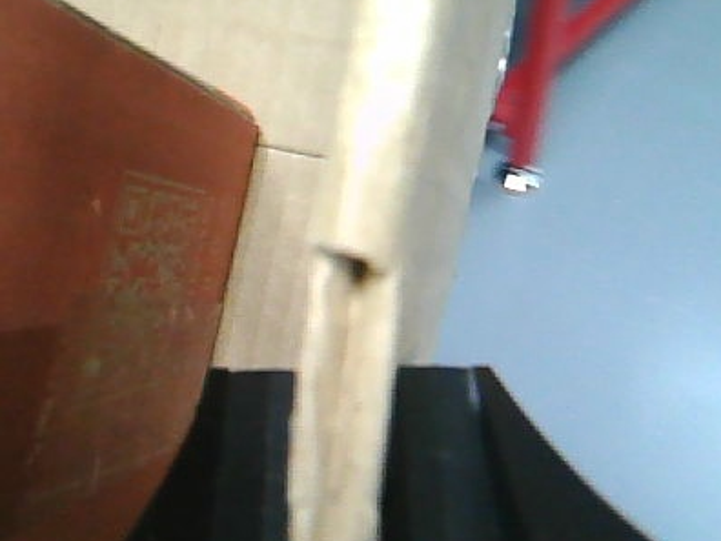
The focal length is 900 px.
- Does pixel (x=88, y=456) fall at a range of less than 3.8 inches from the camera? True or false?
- False.
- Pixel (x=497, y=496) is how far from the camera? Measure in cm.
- Roughly 9.1 centimetres.
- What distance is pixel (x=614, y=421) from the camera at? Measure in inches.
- Roughly 43.4 inches.
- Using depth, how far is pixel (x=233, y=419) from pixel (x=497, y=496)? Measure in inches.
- Roughly 1.1 inches.
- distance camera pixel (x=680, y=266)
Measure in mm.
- Roughly 1090 millimetres.
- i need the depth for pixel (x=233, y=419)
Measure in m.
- Roughly 0.099 metres.
